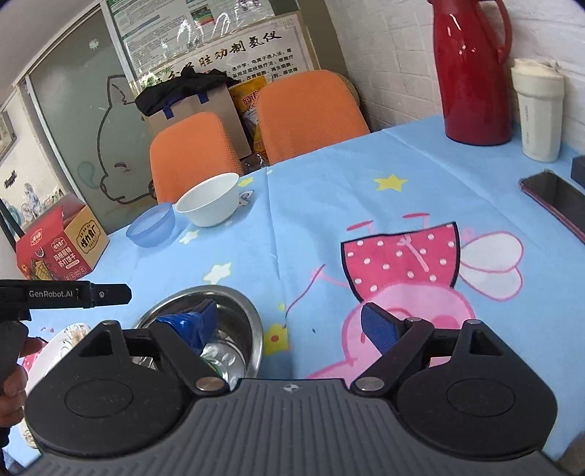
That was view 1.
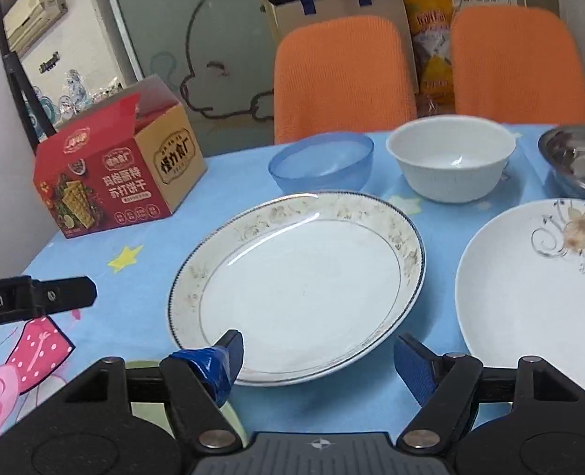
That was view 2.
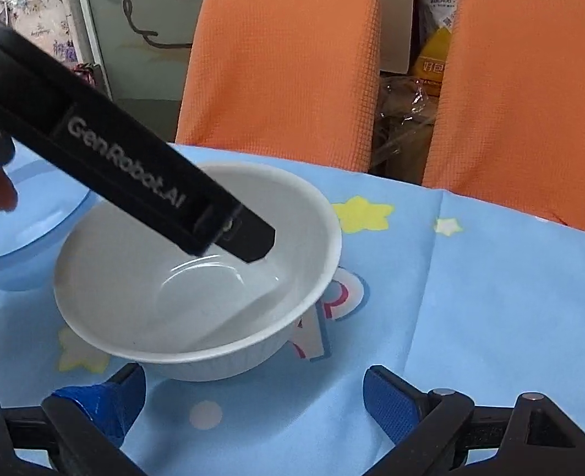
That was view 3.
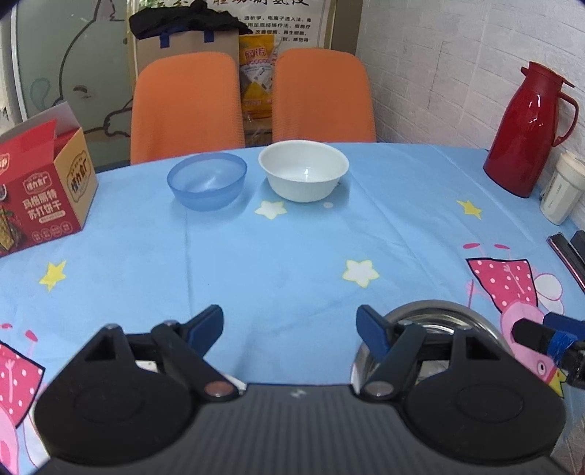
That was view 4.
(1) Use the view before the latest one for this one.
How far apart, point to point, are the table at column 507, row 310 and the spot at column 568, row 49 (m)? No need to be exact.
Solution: 0.56 metres.
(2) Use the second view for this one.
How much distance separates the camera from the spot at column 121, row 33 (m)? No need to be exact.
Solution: 1.33 metres.
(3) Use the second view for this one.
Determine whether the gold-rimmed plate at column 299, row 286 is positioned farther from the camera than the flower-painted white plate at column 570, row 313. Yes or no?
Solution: Yes.
